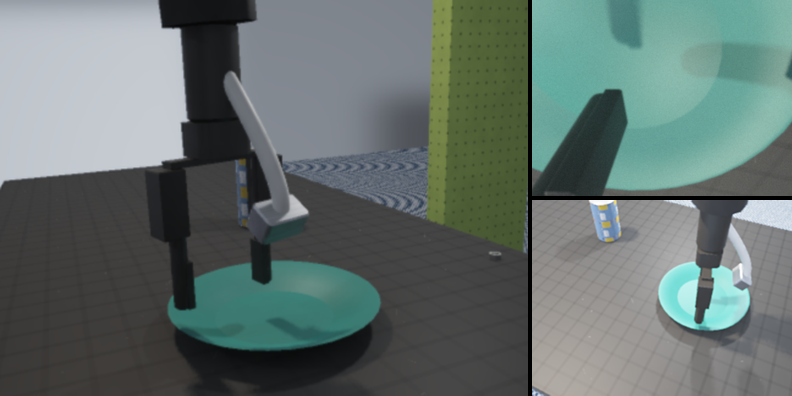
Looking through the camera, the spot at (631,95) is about 13cm away.
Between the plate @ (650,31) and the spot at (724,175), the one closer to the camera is the plate @ (650,31).
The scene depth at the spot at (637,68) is 12cm.
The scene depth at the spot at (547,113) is 15cm.
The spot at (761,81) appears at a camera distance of 11cm.
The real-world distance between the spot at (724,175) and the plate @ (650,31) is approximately 14cm.
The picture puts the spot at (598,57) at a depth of 12cm.
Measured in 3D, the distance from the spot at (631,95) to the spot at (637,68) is 2cm.
